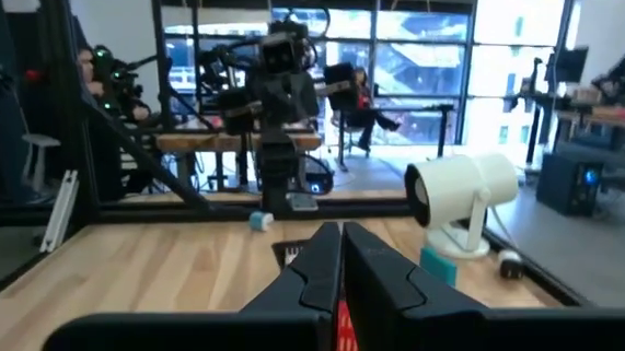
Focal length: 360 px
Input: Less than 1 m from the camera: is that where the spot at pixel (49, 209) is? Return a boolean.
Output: true
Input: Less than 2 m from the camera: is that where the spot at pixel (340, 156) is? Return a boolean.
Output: false
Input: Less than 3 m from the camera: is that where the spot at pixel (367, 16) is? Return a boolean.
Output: false
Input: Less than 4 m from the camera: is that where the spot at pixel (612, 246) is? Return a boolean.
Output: true
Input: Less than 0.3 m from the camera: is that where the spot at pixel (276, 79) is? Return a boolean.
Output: false
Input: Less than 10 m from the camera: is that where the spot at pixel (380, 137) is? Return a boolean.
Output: true
